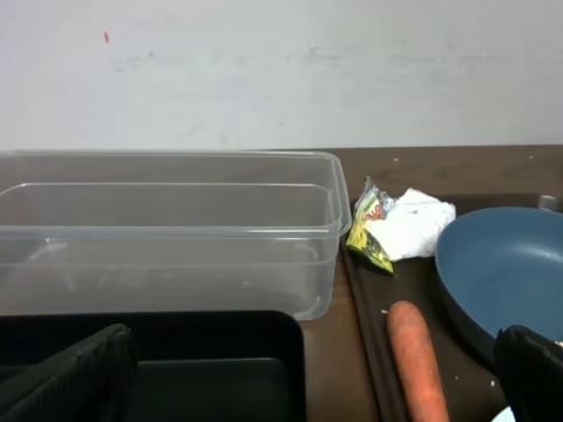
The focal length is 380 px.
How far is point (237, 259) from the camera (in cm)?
26.5
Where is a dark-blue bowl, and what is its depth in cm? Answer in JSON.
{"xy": [542, 271], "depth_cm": 36.6}
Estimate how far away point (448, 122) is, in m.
0.62
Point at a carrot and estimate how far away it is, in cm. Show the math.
Pixel: (414, 355)
Edges: (398, 368), (435, 358)
Apparent span = sqrt((435 - 398)**2 + (368 - 358)**2) = 38 px
True span ~ 2.5 cm
Distance = focal length * true span / apparent span = 380 * 2.5 / 38 = 25.0 cm
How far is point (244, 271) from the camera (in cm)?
27.4
